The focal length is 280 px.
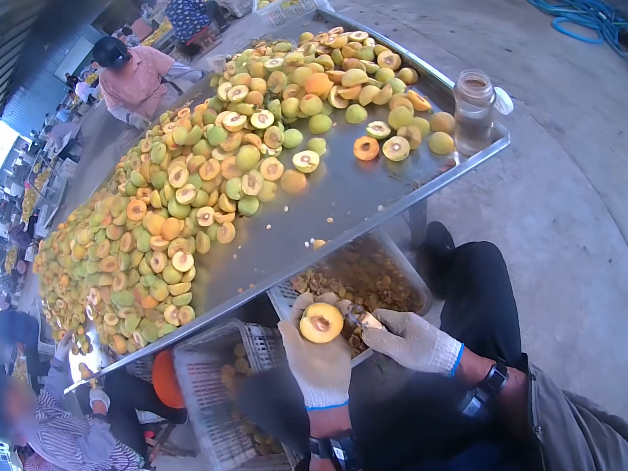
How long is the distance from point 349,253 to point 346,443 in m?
0.701

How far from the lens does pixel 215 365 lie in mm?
980

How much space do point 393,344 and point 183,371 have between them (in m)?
0.870

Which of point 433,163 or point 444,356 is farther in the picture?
point 433,163

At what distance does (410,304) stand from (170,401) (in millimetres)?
1031

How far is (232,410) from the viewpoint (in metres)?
0.930

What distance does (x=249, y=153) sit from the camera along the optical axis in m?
0.698

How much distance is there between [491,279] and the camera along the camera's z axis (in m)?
0.396

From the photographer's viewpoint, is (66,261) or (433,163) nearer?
(433,163)

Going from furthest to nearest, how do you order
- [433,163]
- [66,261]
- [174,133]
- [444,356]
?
1. [66,261]
2. [174,133]
3. [433,163]
4. [444,356]

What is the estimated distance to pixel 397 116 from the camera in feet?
1.989

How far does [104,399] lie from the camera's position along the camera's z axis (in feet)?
2.297

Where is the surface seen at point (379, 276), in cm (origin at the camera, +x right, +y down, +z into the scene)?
(20.4, 12.6, 83.6)

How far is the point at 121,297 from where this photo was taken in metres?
0.677

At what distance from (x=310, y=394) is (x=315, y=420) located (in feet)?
0.165

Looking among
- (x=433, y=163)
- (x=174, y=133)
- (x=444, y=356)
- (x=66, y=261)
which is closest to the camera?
(x=444, y=356)

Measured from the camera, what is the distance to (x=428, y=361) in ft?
1.010

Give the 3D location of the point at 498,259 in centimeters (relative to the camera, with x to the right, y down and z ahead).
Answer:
(33.7, 4.1, 41.9)

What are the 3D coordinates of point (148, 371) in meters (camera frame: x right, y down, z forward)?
(-0.803, 0.651, 1.036)

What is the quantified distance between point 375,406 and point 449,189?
2.790ft

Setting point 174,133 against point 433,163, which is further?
point 174,133

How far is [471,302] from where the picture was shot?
0.386m

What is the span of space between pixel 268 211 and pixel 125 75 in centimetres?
138.6
